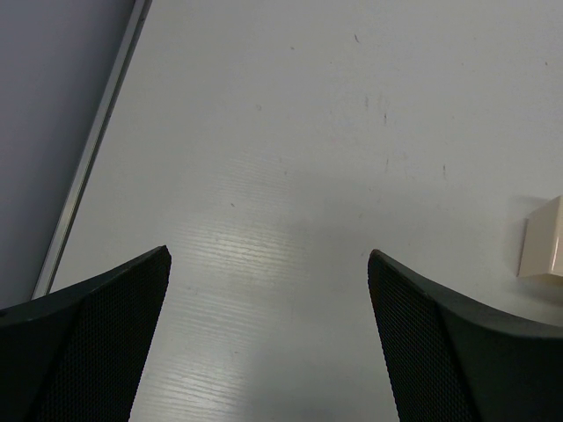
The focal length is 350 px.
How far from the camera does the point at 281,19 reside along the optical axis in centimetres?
41.8

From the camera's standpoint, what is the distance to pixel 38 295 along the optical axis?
33.2 cm

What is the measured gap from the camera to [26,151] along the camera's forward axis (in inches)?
13.01

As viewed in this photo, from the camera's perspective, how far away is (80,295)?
9.1cm

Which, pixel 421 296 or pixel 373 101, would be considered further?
pixel 373 101

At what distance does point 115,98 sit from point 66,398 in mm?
377

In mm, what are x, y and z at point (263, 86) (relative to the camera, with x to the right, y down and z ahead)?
(-19, -145, 393)

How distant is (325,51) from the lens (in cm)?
40.9

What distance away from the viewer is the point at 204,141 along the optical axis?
37.2 centimetres

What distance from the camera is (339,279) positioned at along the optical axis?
1.120 feet

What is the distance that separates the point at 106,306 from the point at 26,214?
319 mm

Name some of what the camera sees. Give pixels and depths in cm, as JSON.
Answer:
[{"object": "pale box", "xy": [545, 251], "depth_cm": 32.7}]

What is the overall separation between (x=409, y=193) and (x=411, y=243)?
0.054 m

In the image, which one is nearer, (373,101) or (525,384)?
(525,384)

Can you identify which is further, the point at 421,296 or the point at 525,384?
the point at 421,296

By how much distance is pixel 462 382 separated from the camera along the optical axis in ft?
0.227

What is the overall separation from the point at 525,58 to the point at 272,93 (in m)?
0.318

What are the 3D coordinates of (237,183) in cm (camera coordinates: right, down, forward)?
(-4.4, -3.1, 36.2)
